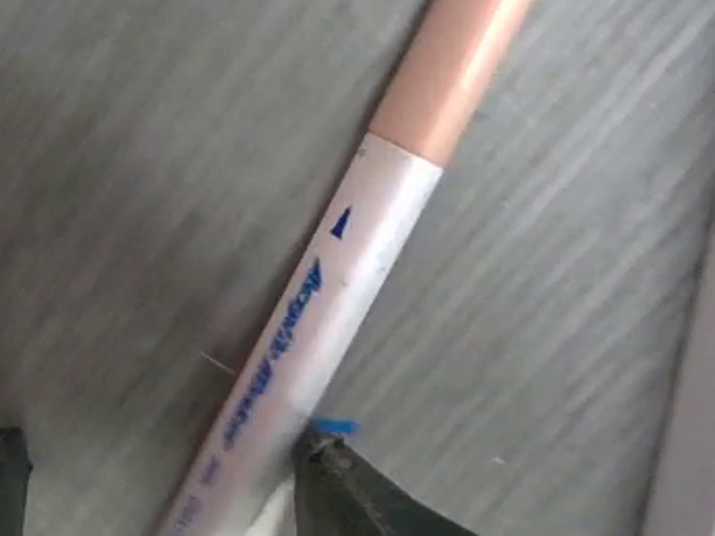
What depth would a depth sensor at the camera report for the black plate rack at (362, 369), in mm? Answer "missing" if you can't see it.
missing
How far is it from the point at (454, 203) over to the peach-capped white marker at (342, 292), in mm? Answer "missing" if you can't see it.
The distance separating the point at (454, 203) and the peach-capped white marker at (342, 292) is roughly 23 mm.
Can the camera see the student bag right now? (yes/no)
No
